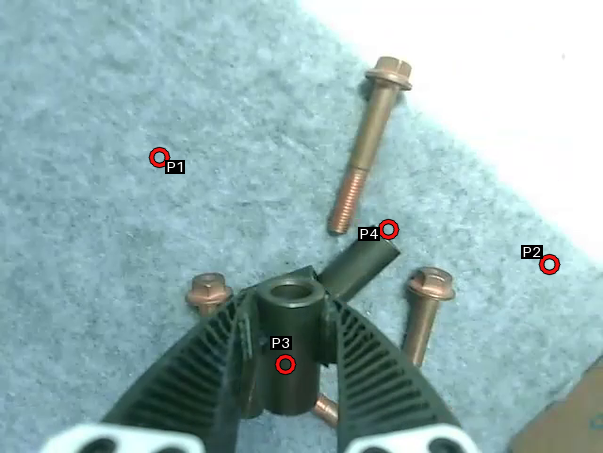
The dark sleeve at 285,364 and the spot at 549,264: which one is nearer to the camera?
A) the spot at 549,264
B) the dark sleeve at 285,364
B

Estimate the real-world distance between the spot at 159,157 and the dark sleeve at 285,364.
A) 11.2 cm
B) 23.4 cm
A

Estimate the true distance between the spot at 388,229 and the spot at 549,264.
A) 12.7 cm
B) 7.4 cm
B

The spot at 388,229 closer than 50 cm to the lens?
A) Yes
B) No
A

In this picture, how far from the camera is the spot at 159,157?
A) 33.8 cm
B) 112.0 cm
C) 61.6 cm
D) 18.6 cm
D

